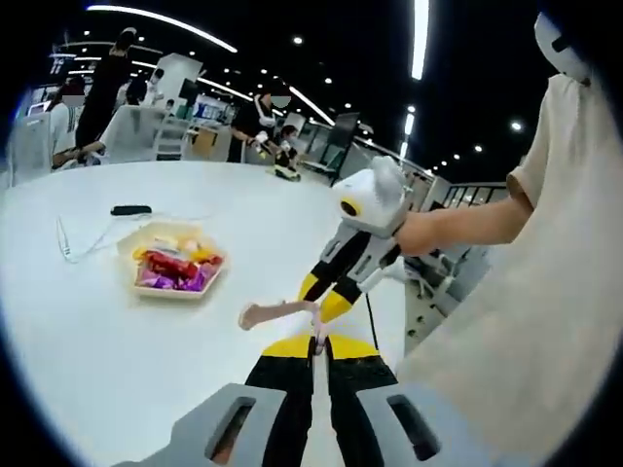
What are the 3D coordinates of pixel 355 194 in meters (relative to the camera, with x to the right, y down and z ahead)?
(0.041, -0.045, 0.206)

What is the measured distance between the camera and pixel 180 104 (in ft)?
8.08

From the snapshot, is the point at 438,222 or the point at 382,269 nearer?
the point at 382,269

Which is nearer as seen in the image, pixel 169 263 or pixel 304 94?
pixel 169 263

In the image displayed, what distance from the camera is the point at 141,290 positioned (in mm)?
207

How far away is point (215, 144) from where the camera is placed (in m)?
3.76

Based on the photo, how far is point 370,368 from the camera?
69mm

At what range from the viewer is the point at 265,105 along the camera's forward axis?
1278 mm

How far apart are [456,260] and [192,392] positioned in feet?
8.85

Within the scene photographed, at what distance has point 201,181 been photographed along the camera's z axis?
72.8cm

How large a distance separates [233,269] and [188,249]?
0.10 metres

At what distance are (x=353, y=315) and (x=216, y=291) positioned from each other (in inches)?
10.75

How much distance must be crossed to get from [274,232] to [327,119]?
217.25 inches

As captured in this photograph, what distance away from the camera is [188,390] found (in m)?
0.15

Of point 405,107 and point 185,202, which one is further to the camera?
point 405,107

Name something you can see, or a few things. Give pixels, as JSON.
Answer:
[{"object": "thin white cable", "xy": [68, 250]}, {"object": "black remote", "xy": [129, 209]}, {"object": "beige shirt", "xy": [545, 292]}]

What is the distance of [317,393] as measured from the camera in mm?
220

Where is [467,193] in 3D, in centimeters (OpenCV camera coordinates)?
(398.7, -117.6, 426.1)
